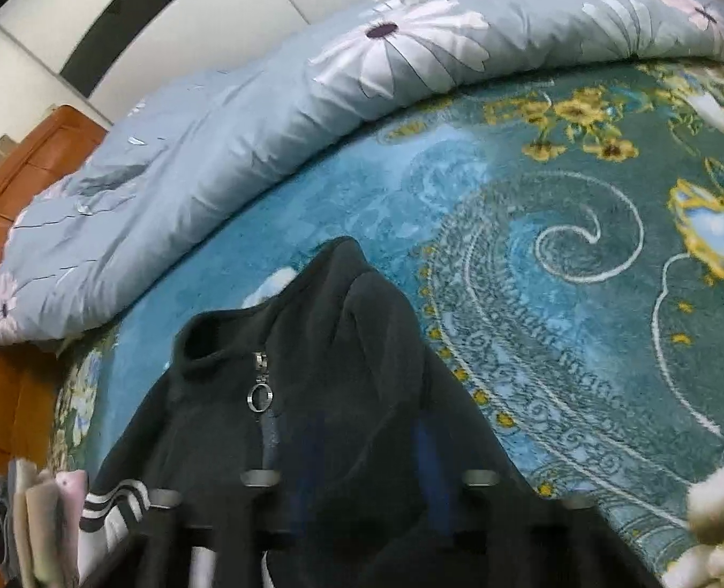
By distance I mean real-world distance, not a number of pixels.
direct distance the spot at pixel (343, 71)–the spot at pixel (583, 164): 23.3 centimeters.
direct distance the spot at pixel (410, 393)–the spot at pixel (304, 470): 7.7 centimeters.
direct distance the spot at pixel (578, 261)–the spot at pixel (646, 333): 5.3 centimeters.
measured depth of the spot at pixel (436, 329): 17.3 centimeters.
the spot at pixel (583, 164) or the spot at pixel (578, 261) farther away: The spot at pixel (583, 164).
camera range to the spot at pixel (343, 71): 27.4 centimeters.
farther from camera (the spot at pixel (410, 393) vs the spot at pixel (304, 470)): The spot at pixel (304, 470).
